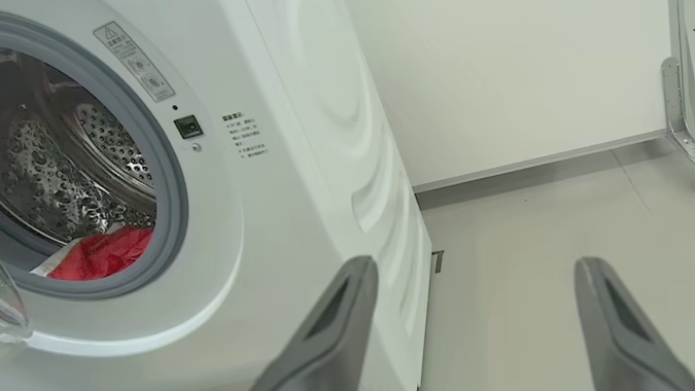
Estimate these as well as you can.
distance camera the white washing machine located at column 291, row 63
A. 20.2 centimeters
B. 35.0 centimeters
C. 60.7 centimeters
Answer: C.
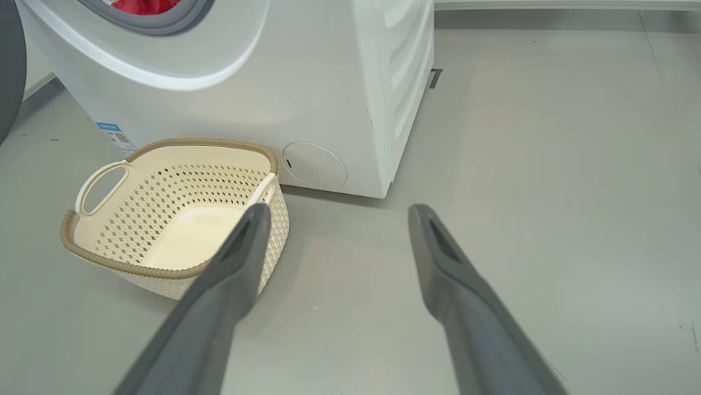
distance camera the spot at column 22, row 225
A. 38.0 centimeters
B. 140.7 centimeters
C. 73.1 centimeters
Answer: C.
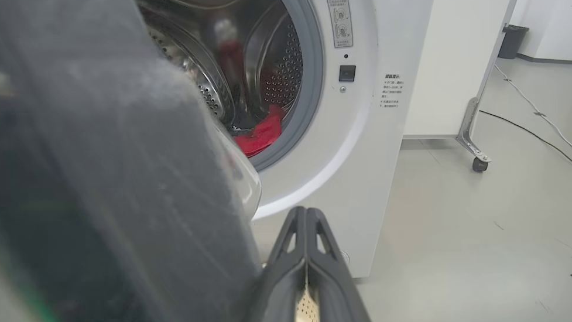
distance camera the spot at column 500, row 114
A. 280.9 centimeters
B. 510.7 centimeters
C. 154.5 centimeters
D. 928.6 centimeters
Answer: C.
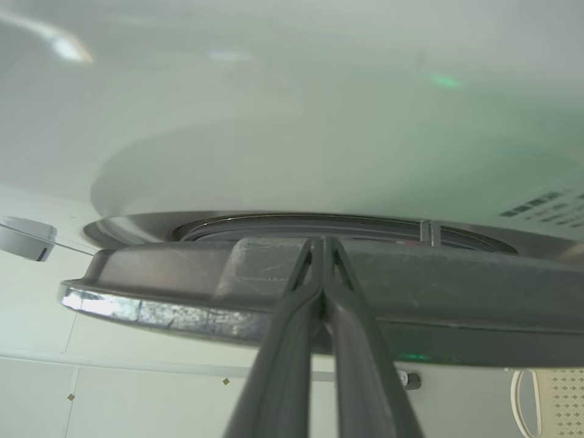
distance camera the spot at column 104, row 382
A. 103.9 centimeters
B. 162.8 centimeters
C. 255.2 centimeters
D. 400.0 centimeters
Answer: A.
